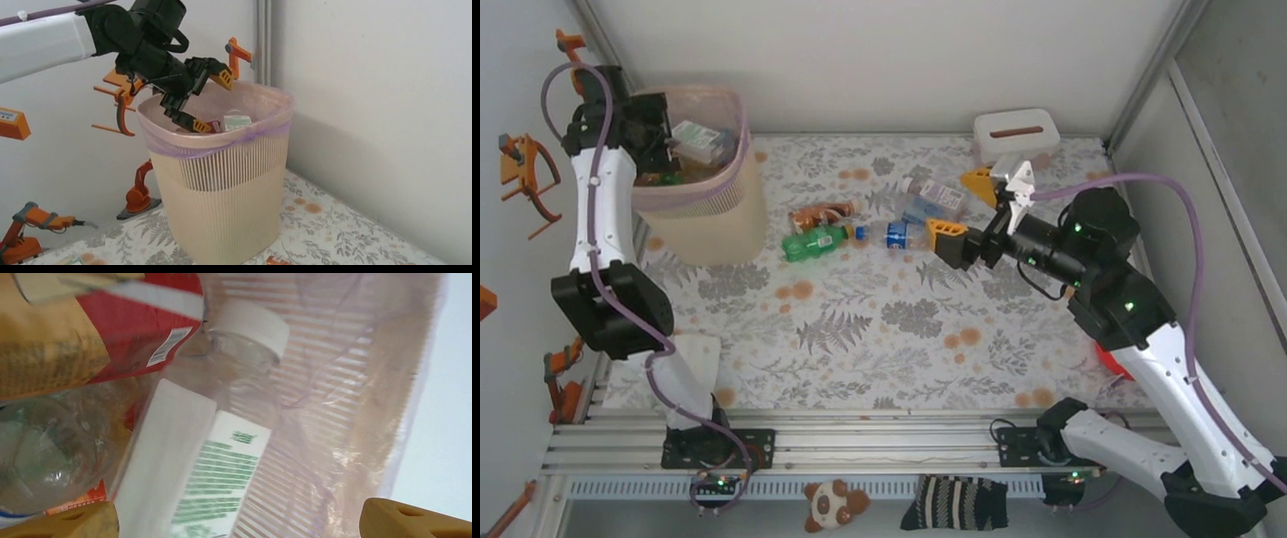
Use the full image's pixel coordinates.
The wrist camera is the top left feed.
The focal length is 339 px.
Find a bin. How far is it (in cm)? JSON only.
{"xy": [216, 204], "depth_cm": 55.7}
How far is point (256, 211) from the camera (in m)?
0.617
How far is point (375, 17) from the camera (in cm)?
67.1
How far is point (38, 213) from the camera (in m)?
0.751
